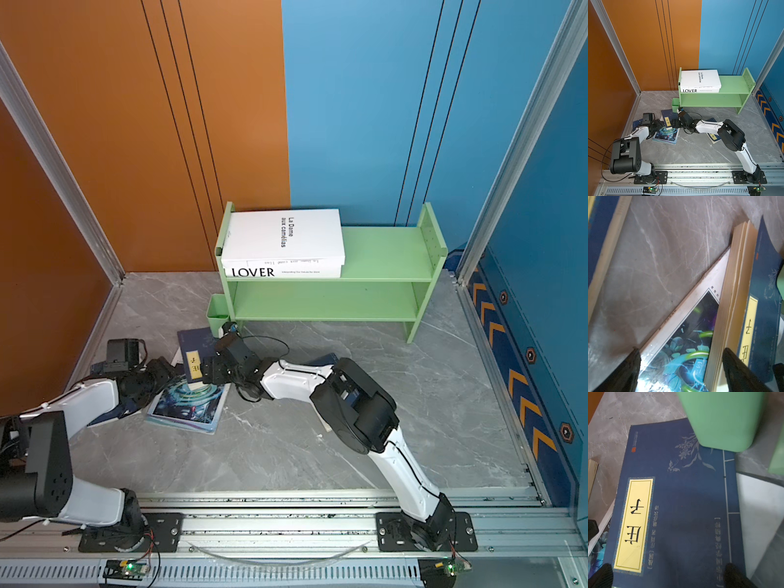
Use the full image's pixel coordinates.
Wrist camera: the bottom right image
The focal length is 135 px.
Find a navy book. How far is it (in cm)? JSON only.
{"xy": [677, 522], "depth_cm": 13.3}
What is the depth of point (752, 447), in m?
0.136
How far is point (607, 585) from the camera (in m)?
0.088
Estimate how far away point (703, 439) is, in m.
0.134
